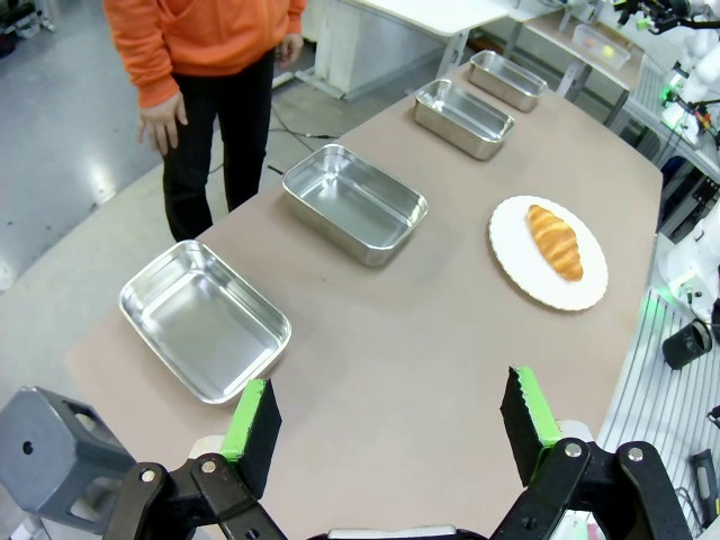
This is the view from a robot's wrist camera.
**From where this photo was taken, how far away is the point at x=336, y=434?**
The distance between the lens and the point at x=336, y=434 is 424 millimetres.

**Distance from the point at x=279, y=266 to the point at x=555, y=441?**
A straight line from the point at x=555, y=441 to the point at x=279, y=266 would be 464 millimetres long.

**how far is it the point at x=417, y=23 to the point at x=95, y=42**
The direct distance between the point at x=417, y=23 and the point at x=95, y=42 works out to 2865 millimetres.

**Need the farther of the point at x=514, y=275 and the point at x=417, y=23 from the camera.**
In terms of distance to the camera, between the point at x=514, y=275 and the point at x=417, y=23 the larger belongs to the point at x=417, y=23.

